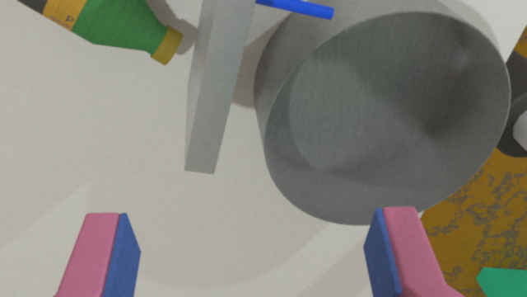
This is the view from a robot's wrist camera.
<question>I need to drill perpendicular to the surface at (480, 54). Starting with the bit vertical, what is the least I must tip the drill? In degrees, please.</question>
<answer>90</answer>
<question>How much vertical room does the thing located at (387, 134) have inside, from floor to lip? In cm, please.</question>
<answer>8.1</answer>
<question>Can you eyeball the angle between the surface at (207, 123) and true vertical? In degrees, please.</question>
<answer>90</answer>
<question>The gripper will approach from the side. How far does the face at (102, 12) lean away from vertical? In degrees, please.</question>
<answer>77</answer>
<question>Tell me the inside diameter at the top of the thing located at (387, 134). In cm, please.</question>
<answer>20.6</answer>
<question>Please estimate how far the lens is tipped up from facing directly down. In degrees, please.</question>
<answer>35</answer>
